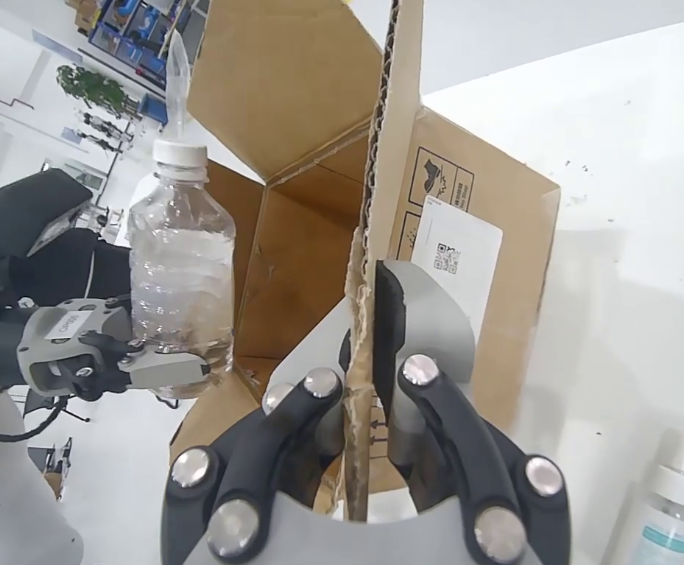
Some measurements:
> Is the small spray bottle @ <654, 548> more in the foreground than point <585, 152>? True or false?
True
> Is point <651, 119> out past 200 millimeters from the camera? True or false?
True
> Need depth of point <135, 102> from the camera. (in mm) Digits only.
5744
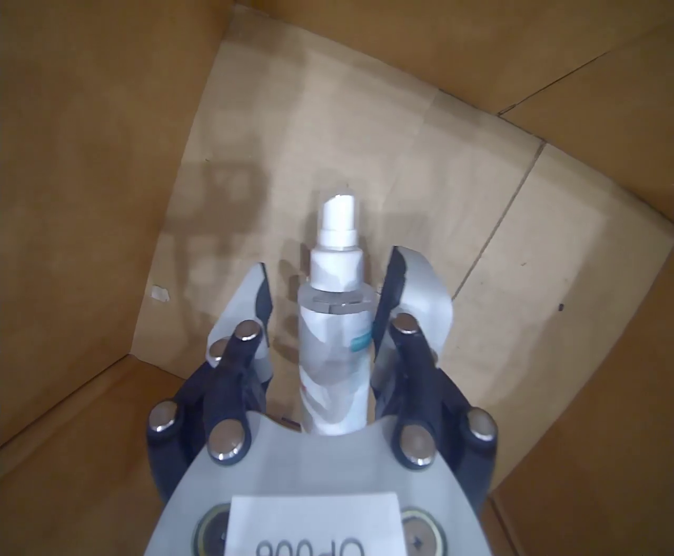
> Is point <192, 536> out past 30 millimeters from the camera? True or false?
True
> Need depth of point <344, 539> from the camera. (in mm) Digits only.
47
